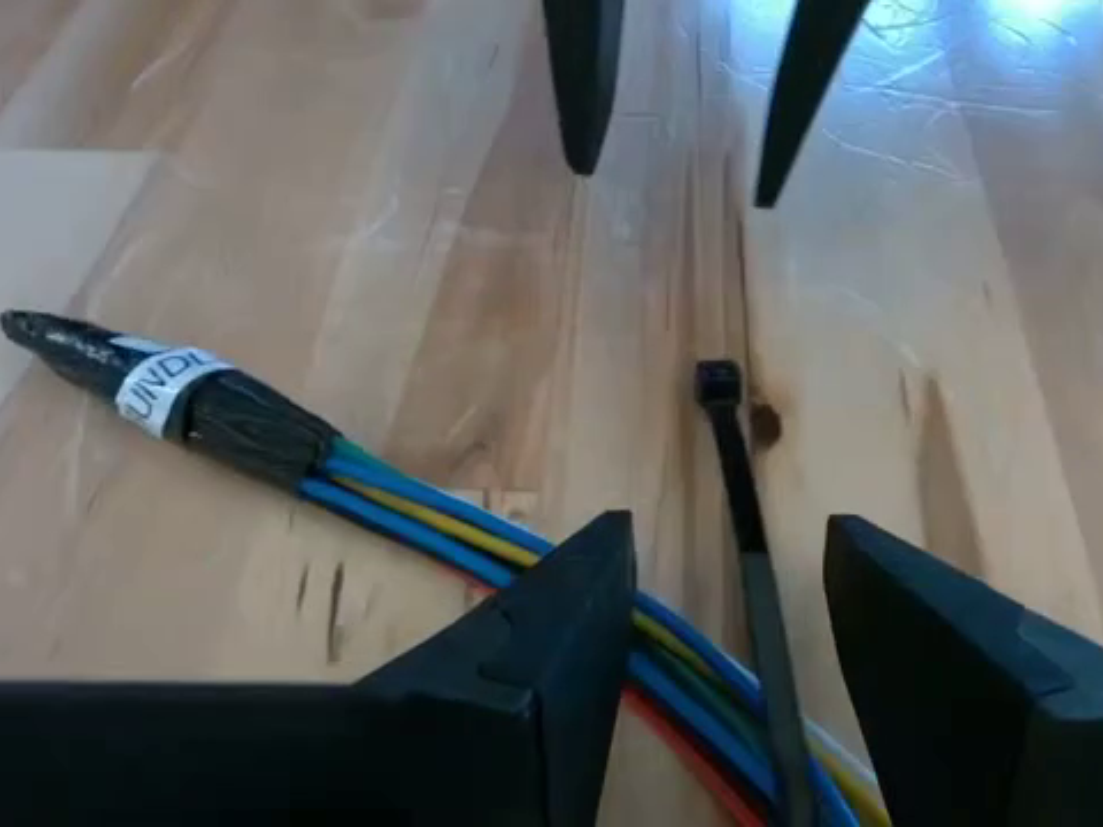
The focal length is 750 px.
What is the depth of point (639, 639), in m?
0.108
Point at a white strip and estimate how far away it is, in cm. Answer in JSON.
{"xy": [180, 366], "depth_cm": 12.0}
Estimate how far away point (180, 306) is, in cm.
14.0
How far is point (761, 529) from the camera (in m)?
0.118
